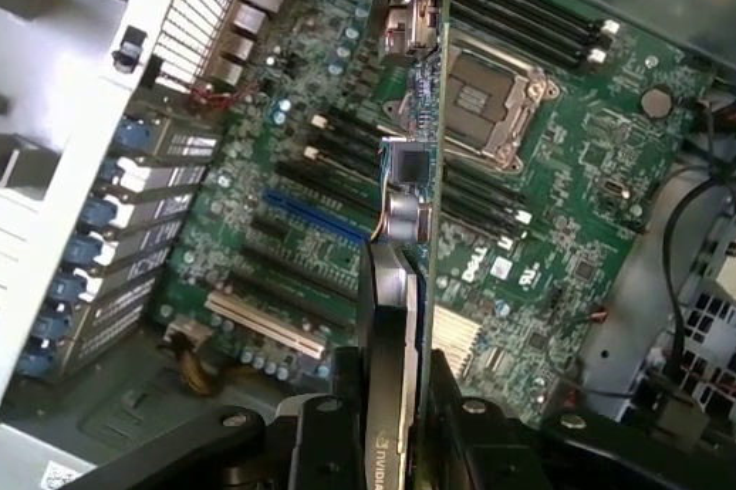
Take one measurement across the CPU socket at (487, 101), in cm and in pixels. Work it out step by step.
True span ≈ 6.8 cm
Opposite edges: (466, 146), (510, 54)
Span in pixels = √((510 - 466)² + (146 - 54)²) = 102 px
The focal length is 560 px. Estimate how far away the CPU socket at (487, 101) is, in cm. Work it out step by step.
Distance from the camera = focal length × true span / span in pixels = 560 × 6.8 / 102 = 37.3 cm
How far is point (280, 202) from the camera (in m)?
0.378
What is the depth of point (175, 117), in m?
0.287
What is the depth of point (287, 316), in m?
0.386
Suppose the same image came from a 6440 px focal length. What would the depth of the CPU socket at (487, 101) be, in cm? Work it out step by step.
Distance from the camera = focal length × true span / span in pixels = 6440 × 6.8 / 102 = 429.3 cm
